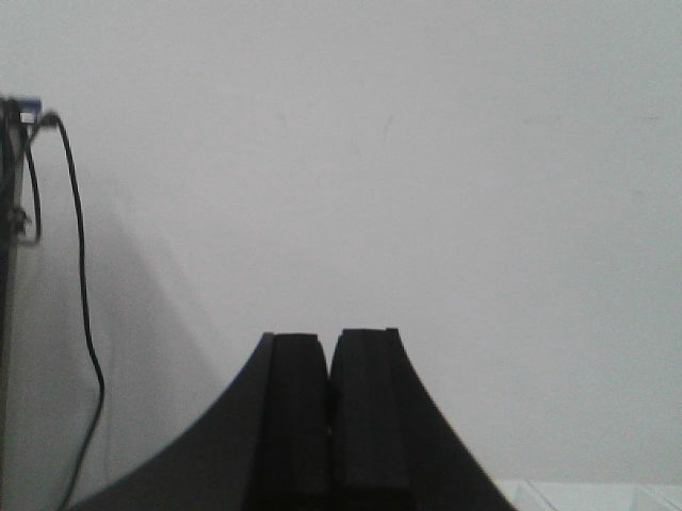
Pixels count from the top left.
> which of the point at (188, 72) and the point at (369, 463) does the camera see from farther away
[1] the point at (188, 72)
[2] the point at (369, 463)
1
> How far into the scene is the point at (545, 184), counting from the camera?
[1] 444 millimeters
[2] 832 millimeters
[3] 237 millimeters
2
> Guess how far the point at (568, 244) is from the lens.
[1] 824 millimeters
[2] 575 millimeters
[3] 401 millimeters
1
> What is the distance between the camera and the point at (199, 215)?
[1] 483 millimeters
[2] 282 millimeters
[3] 164 millimeters
[4] 828 millimeters
4
> Depth of the point at (188, 348) from the viewer?
[1] 505 millimeters
[2] 808 millimeters
2
> Estimate how far from the lens the point at (531, 207) is.
[1] 829 millimeters
[2] 1641 millimeters
[3] 419 millimeters
[4] 3249 millimeters
1
